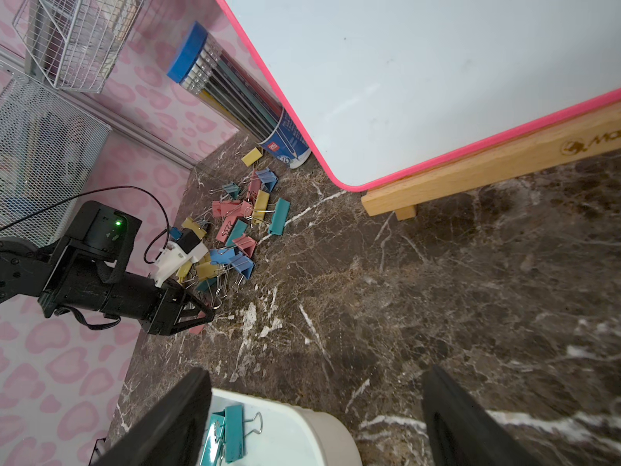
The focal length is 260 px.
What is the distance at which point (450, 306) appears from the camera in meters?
0.210

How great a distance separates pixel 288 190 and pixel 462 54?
30.1 cm

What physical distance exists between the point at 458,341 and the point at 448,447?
138 mm

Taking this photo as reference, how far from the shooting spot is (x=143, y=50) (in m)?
0.559

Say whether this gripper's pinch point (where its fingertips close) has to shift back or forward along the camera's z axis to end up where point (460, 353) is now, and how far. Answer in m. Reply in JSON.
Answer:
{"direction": "forward", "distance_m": 0.099}

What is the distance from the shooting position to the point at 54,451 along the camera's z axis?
1.864ft

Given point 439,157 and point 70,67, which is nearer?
point 439,157

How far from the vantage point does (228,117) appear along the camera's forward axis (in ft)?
1.151

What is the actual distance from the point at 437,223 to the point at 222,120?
2.119 feet

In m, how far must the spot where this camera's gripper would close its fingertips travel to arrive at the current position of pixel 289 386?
0.226

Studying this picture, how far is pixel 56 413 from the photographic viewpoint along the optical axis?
1.903 feet

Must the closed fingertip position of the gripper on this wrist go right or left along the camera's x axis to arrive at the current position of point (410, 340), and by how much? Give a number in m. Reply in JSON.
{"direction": "right", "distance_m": 0.084}

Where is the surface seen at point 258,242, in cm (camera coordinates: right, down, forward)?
(-8.7, 1.4, 43.6)

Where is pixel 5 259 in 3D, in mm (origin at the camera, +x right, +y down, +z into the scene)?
(-315, 26, 269)

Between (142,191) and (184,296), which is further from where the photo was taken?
(142,191)

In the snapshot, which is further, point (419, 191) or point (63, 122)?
point (63, 122)

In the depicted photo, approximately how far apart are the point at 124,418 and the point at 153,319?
37.6cm

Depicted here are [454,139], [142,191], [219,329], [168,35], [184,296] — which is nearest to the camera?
[454,139]

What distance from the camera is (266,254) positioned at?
408mm

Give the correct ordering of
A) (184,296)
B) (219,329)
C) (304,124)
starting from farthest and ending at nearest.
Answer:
(219,329) > (184,296) > (304,124)

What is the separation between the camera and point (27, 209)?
20.78 inches

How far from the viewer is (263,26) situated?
7.26 inches

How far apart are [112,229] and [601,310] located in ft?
1.562

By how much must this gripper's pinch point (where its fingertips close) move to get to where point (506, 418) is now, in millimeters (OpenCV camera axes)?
(125, 60, 71)

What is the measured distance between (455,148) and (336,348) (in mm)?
201

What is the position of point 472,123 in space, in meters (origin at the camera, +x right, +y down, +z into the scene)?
(0.110, -0.069, 0.177)

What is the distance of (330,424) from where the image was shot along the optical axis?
0.214 m
